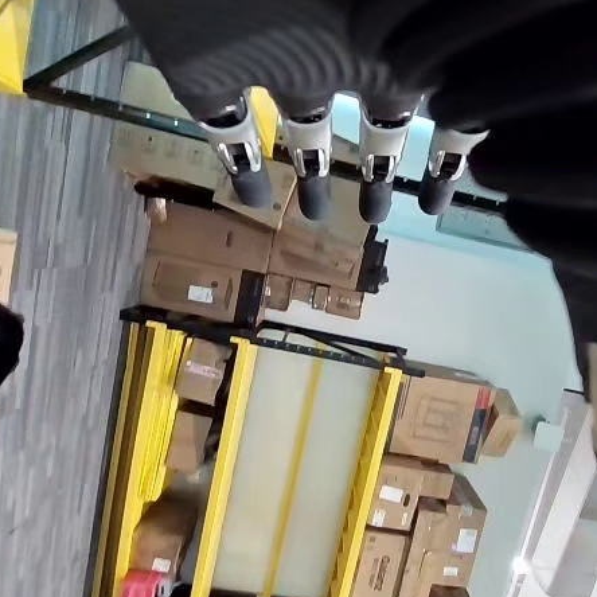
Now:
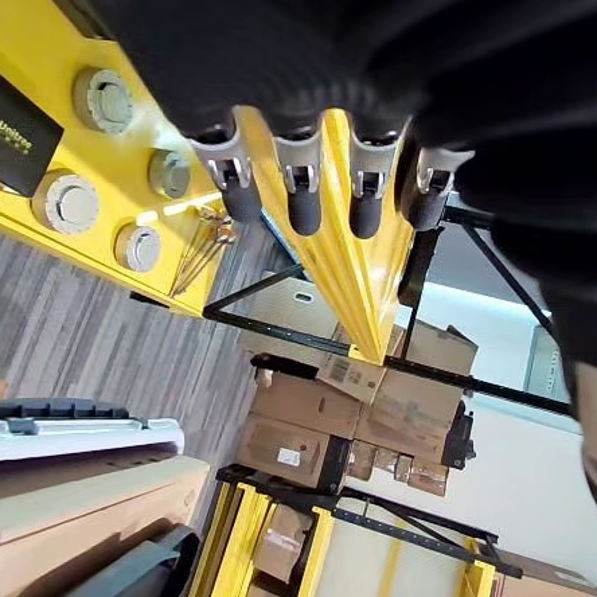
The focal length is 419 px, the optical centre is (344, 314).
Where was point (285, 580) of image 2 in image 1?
[211, 403]
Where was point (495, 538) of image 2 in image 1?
[404, 351]
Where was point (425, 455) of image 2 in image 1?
[340, 283]
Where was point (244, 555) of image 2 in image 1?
[165, 387]
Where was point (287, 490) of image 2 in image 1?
[202, 325]
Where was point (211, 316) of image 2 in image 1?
[40, 95]
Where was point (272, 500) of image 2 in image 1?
[187, 335]
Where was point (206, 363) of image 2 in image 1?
[73, 186]
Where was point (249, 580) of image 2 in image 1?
[175, 407]
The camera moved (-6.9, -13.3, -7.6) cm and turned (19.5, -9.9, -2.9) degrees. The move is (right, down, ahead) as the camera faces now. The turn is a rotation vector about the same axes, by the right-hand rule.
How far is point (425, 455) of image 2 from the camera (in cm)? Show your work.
Same point in image 1: (340, 283)
Lens distortion: small
With the camera's turn undone = (340, 283) rotated by (-19.5, 9.9, 2.9) degrees = (413, 431)
Disparity in y = 431 - 455 = -24 px
Pixels from centre = 431 - 314 = 117 px
Depth = (focal length · move down - pixels from centre · move ahead) / disparity = (419 · (-13.3) - 117 · (-7.6)) / (-24) = (-5572.7 - (-889.2)) / (-24) = -4683.5 / (-24) = 195.1 cm
